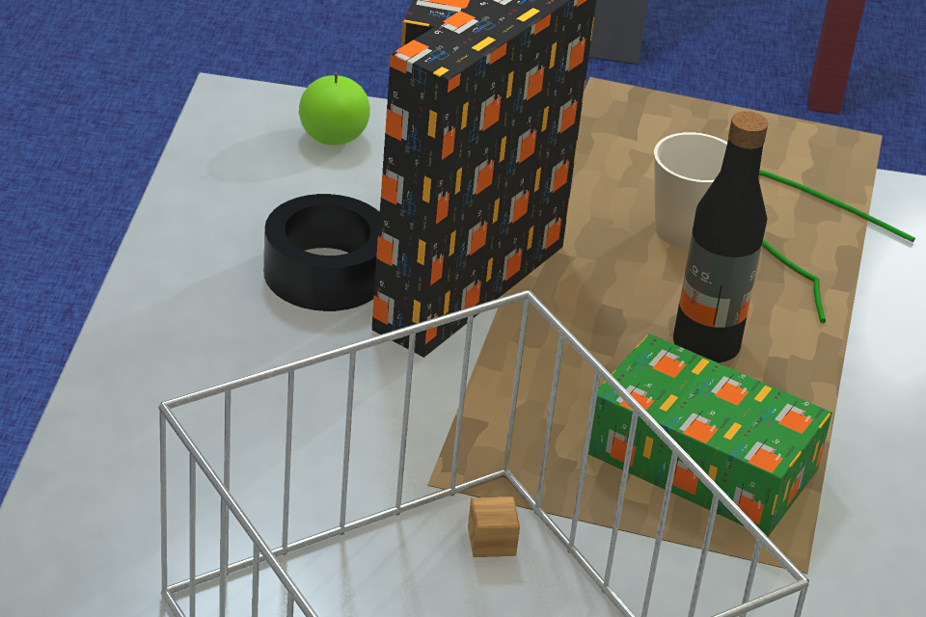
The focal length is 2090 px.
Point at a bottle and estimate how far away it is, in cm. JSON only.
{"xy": [724, 248], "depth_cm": 174.2}
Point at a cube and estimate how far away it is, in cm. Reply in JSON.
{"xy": [493, 526], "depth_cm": 158.7}
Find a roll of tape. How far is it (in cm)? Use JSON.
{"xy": [320, 272], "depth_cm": 180.7}
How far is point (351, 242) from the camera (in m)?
1.894
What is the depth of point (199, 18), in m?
3.861
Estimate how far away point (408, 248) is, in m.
1.737
